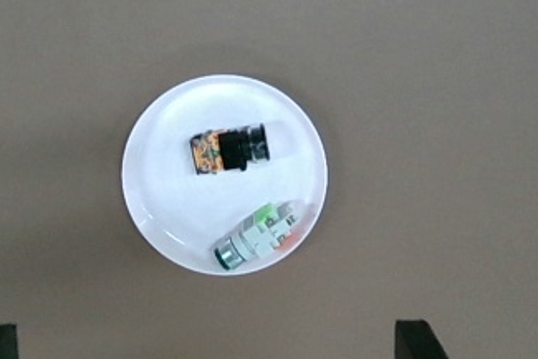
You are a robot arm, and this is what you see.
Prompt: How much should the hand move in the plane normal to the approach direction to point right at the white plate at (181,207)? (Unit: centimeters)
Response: left 4.8 centimeters / down 8.8 centimeters

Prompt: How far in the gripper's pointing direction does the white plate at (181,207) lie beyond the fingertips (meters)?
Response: 0.425 meters

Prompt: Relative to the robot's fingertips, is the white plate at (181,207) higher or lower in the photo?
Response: higher

